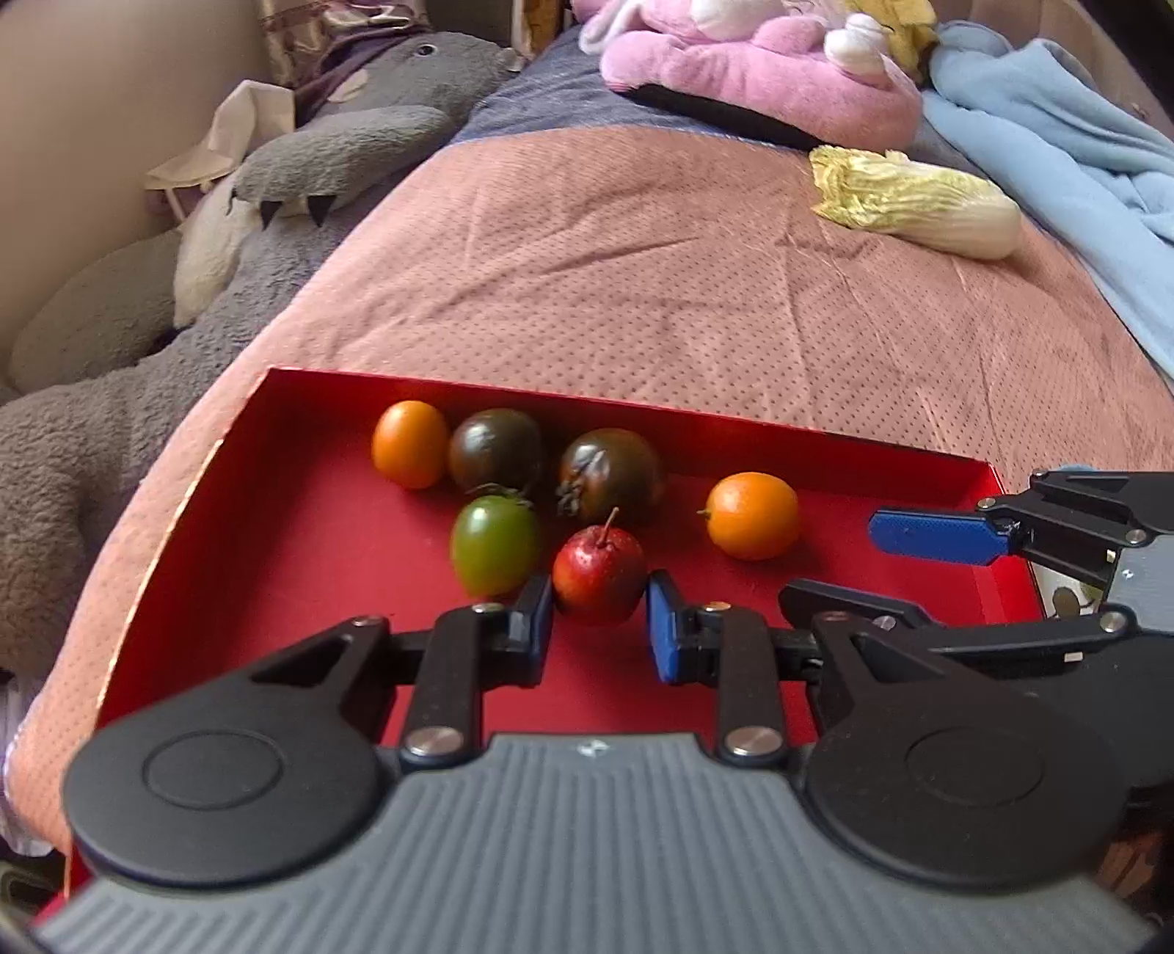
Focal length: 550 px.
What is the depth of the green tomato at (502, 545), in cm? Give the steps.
Actual span ≈ 2.9 cm
Edge pixels: (450, 545), (540, 545)
Apparent span = 540 - 450 = 90 px
Depth = focal length · actual span / apparent span = 550 · 2.9 / 90 = 17.7 cm
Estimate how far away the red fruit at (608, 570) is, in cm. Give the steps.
Actual span ≈ 2.7 cm
Edge pixels: (557, 602), (642, 551)
Apparent span = √((642 - 557)² + (602 - 551)²) = 99 px
Depth = focal length · actual span / apparent span = 550 · 2.7 / 99 = 15.0 cm
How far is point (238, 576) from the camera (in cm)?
17.2
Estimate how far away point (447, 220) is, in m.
0.323
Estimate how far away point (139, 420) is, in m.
0.473
